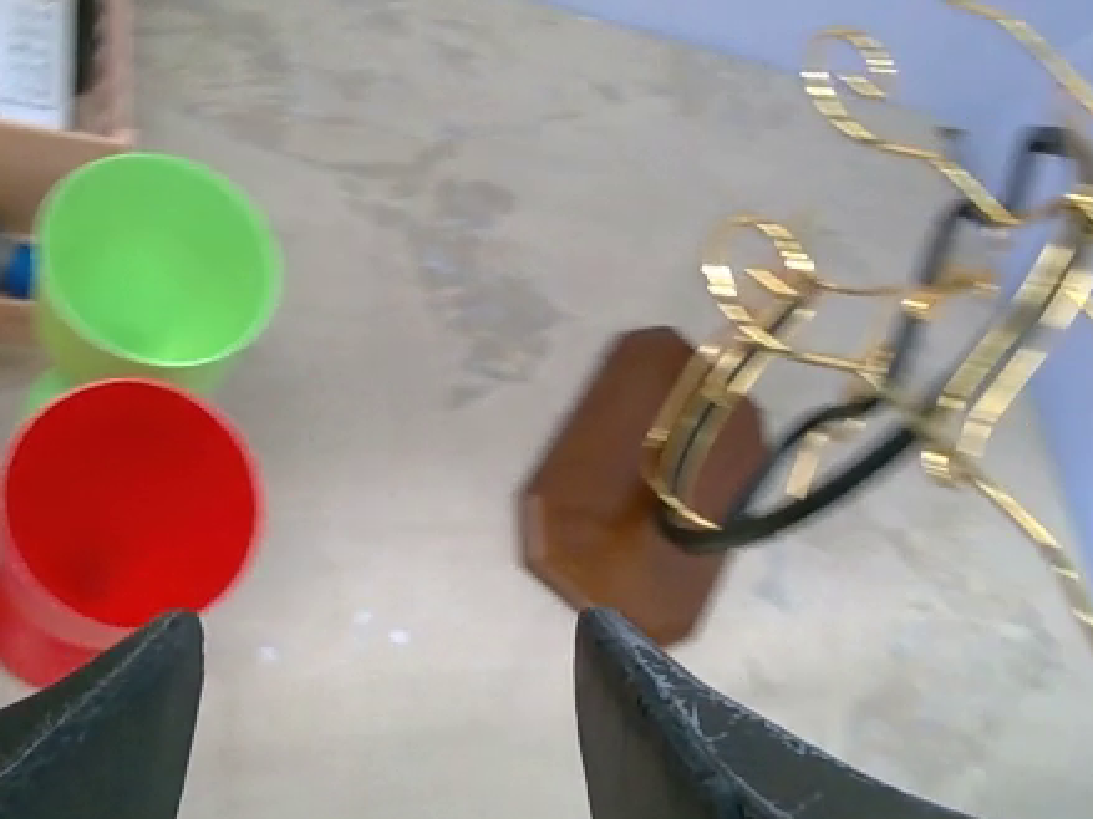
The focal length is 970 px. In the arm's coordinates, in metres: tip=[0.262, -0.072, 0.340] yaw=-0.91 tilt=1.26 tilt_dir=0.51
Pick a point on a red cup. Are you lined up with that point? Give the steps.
Red cup: pixel (125, 489)
Where the gripper would land if lowered straight down: (102, 784)
Offset right in the image ~ -0.018 m (measured parallel to the ground, though from here the point appears right of the landing spot)
Offset up in the image ~ 0.099 m
Image right, in the arm's axes = (cos(yaw), sin(yaw)) = (cos(-0.91), sin(-0.91)) = (0.614, -0.790)
Image up, in the arm's axes = (-sin(yaw), cos(yaw)) = (0.790, 0.614)
Move = offset right * image right + offset up * image up = -0.018 * (0.614, -0.790) + 0.099 * (0.790, 0.614) = (0.067, 0.075) m
Goal = tip + move = (0.262, -0.072) + (0.067, 0.075) = (0.329, 0.003) m
Length of the move = sqrt(0.067**2 + 0.075**2) = 0.101 m
Lined up (within 0.02 m)? 0.101 >= 0.02, so no
